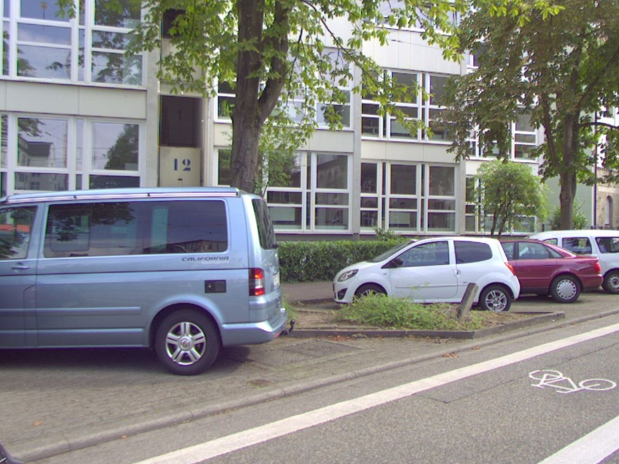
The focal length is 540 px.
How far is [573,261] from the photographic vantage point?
483 inches

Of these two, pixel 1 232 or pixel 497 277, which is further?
pixel 497 277

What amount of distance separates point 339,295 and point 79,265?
19.2 ft

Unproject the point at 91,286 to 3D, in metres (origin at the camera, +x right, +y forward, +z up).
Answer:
(-2.34, 5.68, -0.56)

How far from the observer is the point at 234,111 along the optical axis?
8.70m

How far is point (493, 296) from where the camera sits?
10337 millimetres

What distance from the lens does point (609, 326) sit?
9154 millimetres

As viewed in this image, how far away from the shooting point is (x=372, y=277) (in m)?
10.4

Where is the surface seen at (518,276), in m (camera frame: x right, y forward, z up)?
(3.93, 10.32, -0.81)

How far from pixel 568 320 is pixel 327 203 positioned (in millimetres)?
14340

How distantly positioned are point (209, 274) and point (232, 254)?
0.31m

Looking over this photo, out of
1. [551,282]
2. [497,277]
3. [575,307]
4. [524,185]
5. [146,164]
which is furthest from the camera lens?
[524,185]

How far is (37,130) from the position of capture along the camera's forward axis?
15.5m

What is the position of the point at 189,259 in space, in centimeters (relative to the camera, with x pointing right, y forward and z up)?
(-128, 567, -27)

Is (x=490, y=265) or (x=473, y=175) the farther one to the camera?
(x=473, y=175)

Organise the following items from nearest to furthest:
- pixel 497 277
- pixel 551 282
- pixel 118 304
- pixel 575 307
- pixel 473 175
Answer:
pixel 118 304 → pixel 497 277 → pixel 575 307 → pixel 551 282 → pixel 473 175

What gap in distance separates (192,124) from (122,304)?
2113 cm

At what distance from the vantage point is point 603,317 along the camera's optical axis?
10.2 meters

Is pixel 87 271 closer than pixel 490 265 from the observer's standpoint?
Yes

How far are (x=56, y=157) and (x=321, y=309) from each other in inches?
490

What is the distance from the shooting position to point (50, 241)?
5913 millimetres

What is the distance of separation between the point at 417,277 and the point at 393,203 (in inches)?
672

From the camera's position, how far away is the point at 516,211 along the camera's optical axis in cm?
2849
